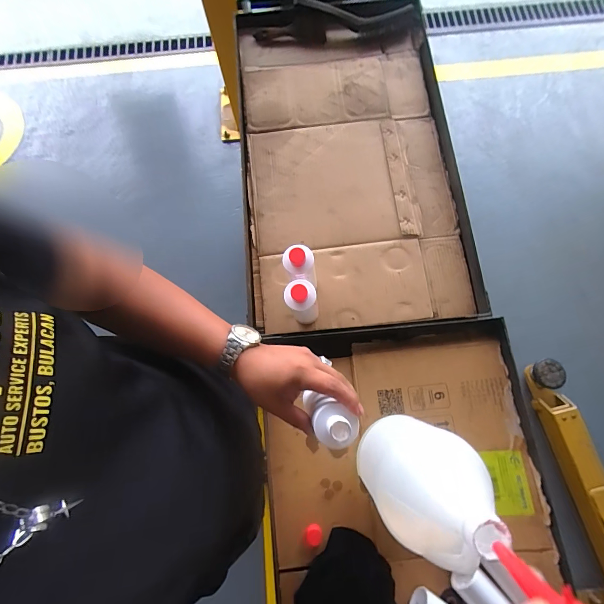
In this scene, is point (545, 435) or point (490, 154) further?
point (490, 154)

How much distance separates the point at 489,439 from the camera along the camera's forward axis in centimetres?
56.8

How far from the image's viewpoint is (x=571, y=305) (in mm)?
1712

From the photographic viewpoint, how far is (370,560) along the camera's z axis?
52.7cm

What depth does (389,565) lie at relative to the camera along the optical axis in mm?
520

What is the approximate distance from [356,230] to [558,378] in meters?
1.16

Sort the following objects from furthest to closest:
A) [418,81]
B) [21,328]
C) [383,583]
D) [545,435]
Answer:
[545,435]
[418,81]
[383,583]
[21,328]

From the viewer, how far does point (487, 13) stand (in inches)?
75.49

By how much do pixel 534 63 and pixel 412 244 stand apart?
1.97 meters

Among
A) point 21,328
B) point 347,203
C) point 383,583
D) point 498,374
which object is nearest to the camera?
point 21,328

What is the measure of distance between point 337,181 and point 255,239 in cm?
21.6

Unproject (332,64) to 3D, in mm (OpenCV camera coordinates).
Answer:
(77, -589, 795)

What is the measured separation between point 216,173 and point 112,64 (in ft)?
3.92

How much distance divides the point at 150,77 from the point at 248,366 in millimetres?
2219

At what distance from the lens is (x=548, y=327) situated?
5.757 feet

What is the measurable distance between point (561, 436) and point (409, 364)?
1.06m

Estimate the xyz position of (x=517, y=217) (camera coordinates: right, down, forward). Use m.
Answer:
(1.138, -0.443, 1.690)

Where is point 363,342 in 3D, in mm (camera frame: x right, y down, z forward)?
(119, 79, 624)

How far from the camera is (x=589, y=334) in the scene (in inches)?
66.69

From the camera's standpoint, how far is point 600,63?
5.967 ft

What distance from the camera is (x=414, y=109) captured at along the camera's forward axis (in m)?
0.75

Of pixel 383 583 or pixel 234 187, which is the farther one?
pixel 234 187

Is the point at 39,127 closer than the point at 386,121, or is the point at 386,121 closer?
the point at 386,121
